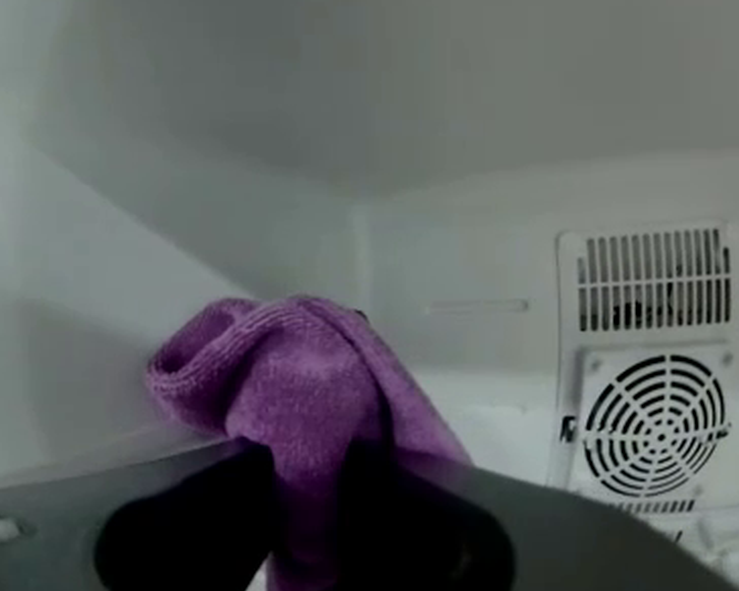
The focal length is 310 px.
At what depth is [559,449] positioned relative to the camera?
0.495 feet

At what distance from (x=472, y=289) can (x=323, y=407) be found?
111 mm

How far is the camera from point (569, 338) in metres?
0.149

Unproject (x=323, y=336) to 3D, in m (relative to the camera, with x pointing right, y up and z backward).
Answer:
(-0.014, -0.012, -0.091)

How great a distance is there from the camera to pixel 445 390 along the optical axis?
17.3cm

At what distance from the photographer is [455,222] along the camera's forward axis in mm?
165

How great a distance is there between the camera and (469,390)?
169mm

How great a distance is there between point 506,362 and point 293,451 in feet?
0.409

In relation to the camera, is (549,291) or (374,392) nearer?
(374,392)

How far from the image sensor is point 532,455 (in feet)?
0.514

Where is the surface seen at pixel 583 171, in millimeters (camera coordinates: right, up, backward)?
(111, 61, -140)

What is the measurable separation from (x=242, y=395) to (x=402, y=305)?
0.113m

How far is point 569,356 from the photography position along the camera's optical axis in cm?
14.8

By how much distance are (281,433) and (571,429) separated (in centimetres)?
15.3

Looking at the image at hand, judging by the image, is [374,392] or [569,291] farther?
[569,291]

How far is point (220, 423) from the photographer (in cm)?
9.0

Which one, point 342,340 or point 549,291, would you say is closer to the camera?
point 342,340
